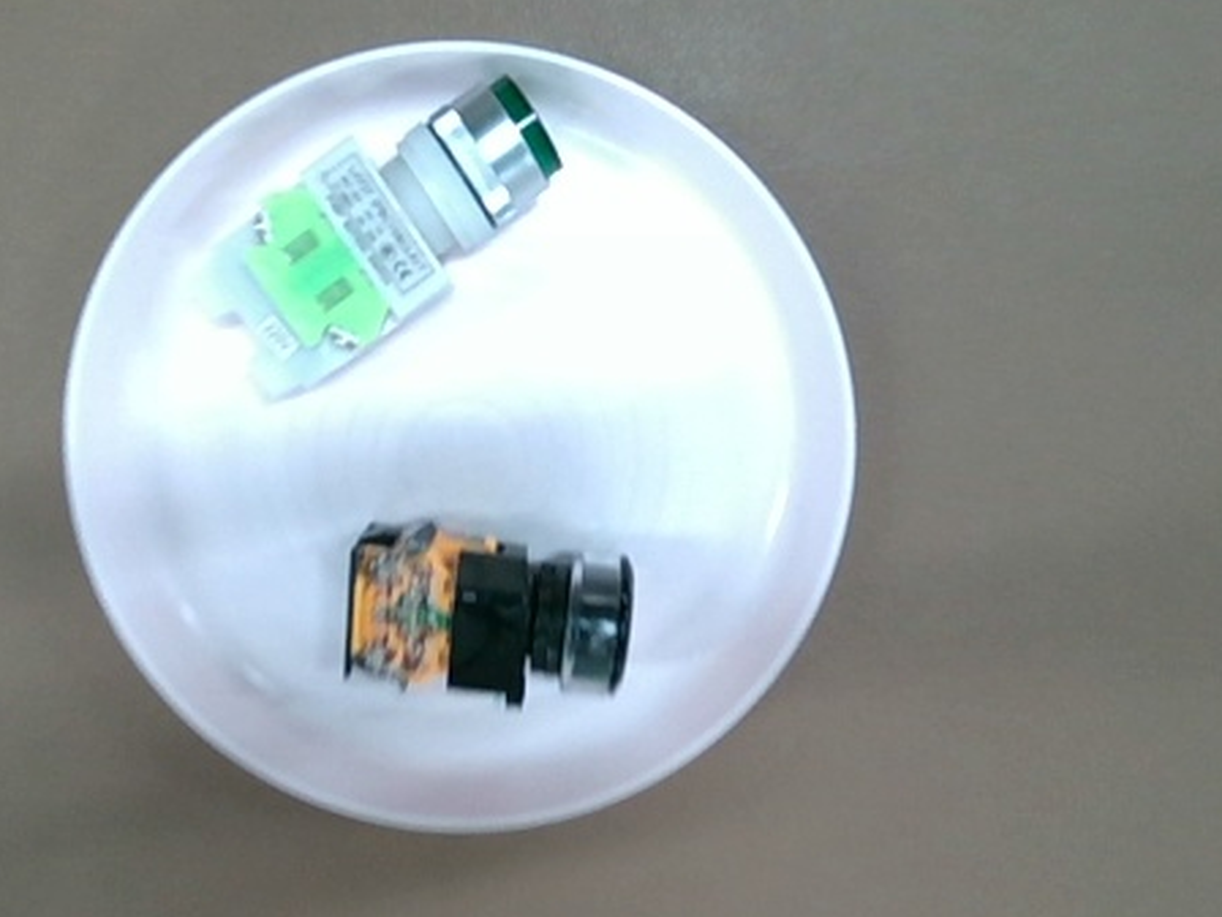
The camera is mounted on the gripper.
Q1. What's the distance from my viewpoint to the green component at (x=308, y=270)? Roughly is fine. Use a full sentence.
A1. The z-distance from the camera to the green component at (x=308, y=270) is 9 inches.

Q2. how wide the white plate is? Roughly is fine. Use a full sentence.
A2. Edge to edge, the white plate spans 7 inches.

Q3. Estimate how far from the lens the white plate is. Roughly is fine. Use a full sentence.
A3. The camera is separated from the white plate by 10 inches.

